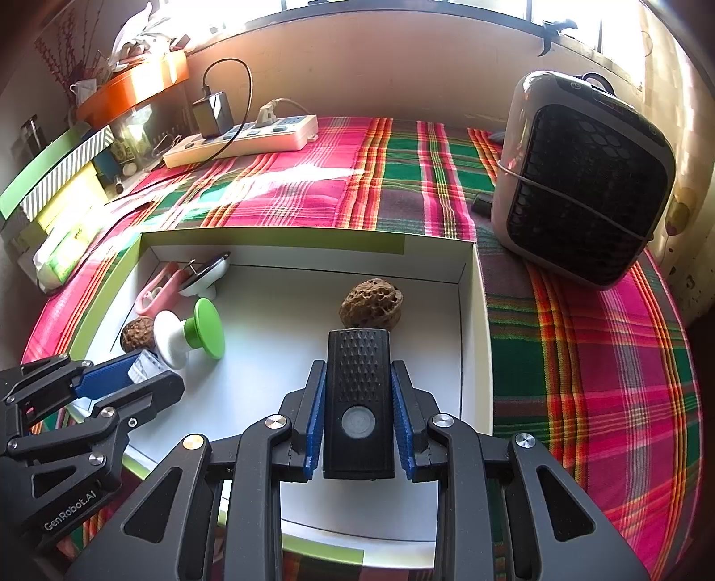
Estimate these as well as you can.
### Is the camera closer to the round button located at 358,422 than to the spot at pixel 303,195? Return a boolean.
True

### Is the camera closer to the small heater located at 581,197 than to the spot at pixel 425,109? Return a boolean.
True

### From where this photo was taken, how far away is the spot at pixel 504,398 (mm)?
118 mm

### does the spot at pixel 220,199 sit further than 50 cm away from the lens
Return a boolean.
False

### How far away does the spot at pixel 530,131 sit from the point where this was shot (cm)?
10.5 cm

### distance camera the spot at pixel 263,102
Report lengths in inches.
16.2 in

